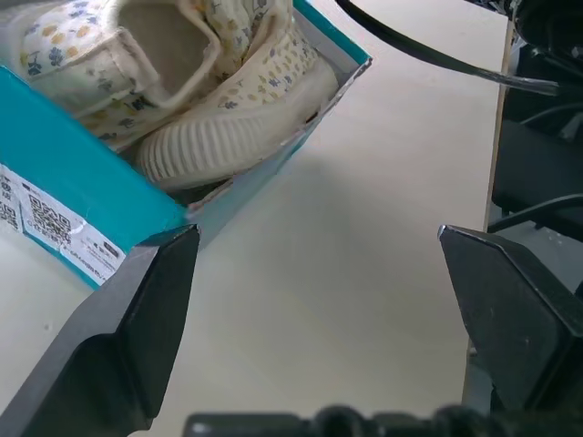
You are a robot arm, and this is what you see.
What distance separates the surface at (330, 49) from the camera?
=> 26.9 cm
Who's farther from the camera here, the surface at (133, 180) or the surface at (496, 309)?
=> the surface at (133, 180)
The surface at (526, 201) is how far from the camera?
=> 88.1 cm
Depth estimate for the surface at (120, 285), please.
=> 6.7 cm
